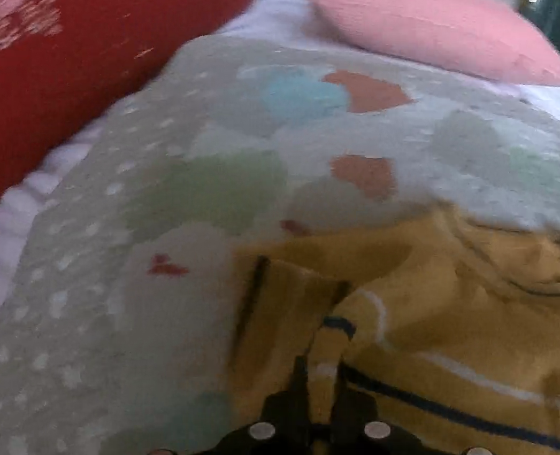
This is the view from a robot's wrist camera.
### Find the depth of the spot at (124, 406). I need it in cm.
13.1

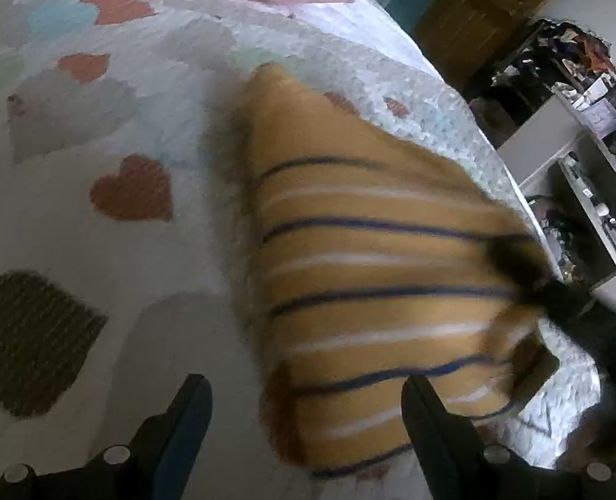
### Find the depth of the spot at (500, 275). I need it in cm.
22.2

